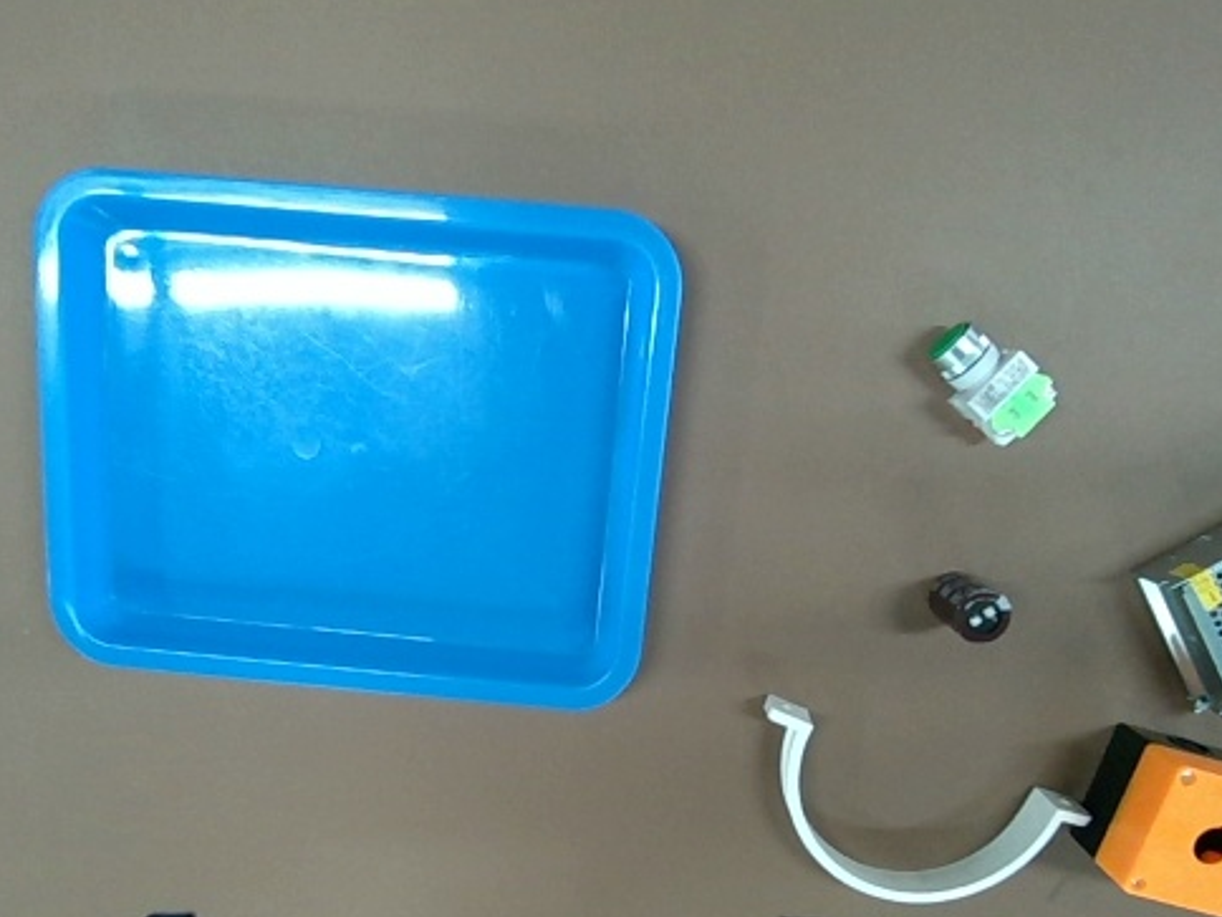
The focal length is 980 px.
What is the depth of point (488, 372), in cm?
53.2
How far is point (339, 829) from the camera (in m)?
0.606
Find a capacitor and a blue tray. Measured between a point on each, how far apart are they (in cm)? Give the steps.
Capacitor: at (963, 605), depth ≈ 51.1 cm
Blue tray: at (357, 423), depth ≈ 54.2 cm
Offset in the image plane ≈ 33.8 cm
Depth offset = 54.2 - 51.1 = 3.1 cm
Straight-line distance = √(offset in the image plane² + depth offset²) = √(33.8² + 3.1²) = 33.9 cm
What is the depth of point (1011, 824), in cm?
58.3
